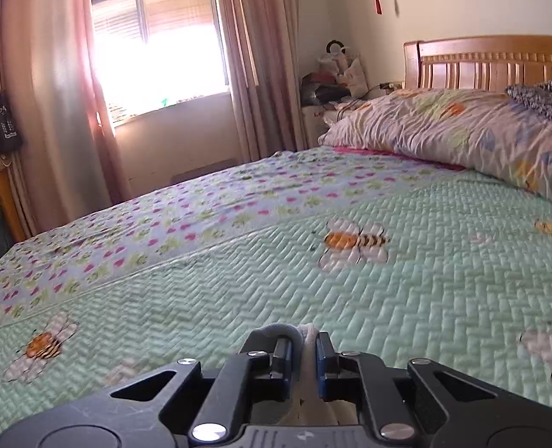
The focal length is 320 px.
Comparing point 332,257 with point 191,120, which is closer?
point 332,257

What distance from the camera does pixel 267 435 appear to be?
0.056m

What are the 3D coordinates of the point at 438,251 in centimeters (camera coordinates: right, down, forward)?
(25.9, 4.0, 46.7)

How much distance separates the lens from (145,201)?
1176 millimetres

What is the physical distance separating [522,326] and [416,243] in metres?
0.246

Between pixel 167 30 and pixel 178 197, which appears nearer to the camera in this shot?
pixel 178 197

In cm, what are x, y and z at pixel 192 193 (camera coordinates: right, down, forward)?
(-29.2, -11.0, 110.1)

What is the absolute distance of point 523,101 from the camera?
620 mm

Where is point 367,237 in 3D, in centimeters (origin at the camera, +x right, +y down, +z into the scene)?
(16.3, 2.3, 55.6)

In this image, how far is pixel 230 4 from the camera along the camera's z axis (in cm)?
183.3

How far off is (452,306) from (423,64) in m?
1.544

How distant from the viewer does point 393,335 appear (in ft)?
1.053

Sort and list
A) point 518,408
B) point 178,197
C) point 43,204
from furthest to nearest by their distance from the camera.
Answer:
point 43,204, point 178,197, point 518,408

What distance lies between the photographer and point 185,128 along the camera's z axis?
6.856 ft

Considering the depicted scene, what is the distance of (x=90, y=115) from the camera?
173.0 centimetres

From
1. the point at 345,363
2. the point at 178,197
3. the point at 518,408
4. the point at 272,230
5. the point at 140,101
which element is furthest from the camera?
the point at 140,101

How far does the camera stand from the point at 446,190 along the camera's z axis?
2.330 ft

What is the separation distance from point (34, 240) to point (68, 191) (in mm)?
777

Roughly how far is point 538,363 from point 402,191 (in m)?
0.588

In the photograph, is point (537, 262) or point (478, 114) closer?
point (537, 262)

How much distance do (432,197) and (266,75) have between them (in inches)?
69.82

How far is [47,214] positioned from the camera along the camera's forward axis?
1.675 metres

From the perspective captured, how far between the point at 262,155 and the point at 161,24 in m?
1.594
